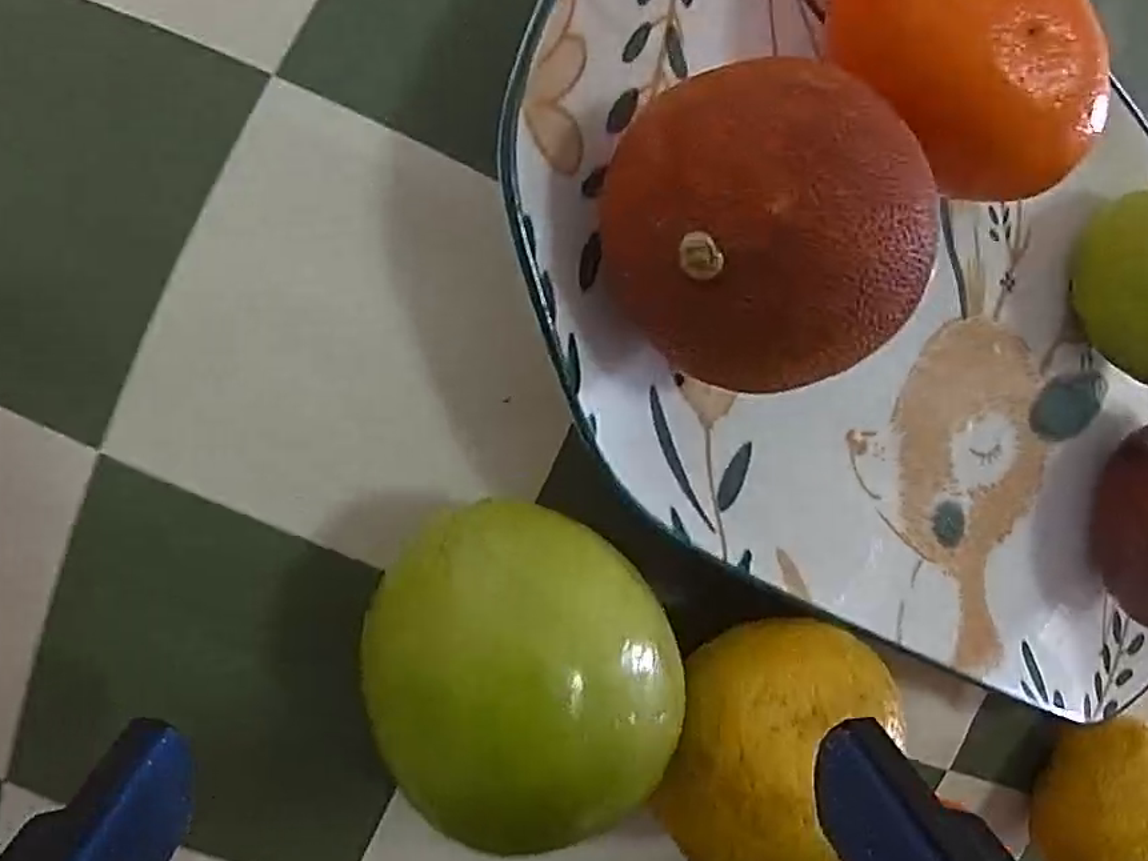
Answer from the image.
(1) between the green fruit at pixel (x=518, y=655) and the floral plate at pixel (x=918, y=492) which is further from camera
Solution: The floral plate, I'd say.
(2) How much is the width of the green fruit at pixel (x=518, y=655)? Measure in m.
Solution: Just about 0.049 m.
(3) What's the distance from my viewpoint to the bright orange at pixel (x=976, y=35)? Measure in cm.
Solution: The depth is 10.6 cm.
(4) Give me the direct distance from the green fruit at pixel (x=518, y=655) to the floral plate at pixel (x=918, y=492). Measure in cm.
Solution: That's roughly 11.4 cm.
